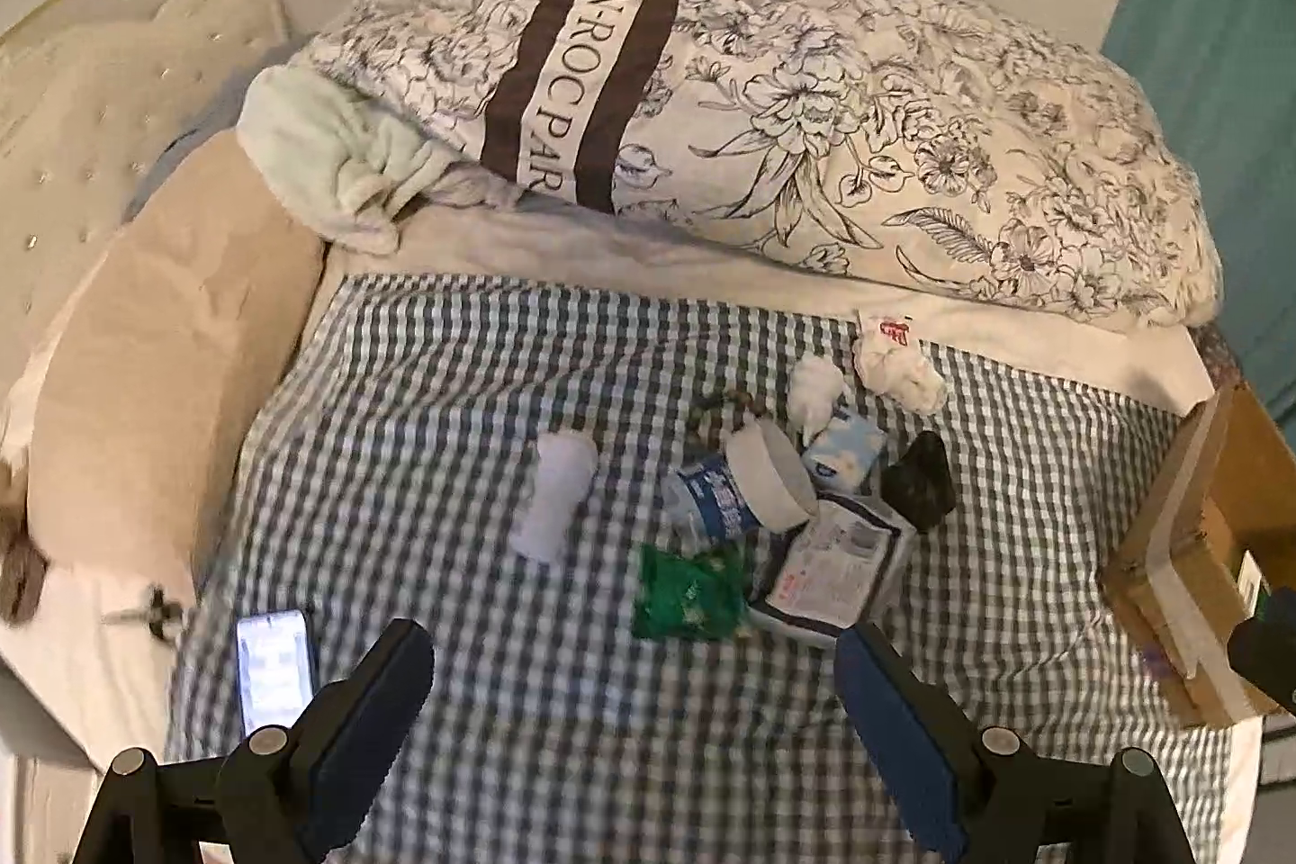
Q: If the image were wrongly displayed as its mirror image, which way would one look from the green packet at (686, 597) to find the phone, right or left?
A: right
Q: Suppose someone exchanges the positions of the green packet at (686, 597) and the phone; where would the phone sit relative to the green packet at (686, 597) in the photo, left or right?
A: right
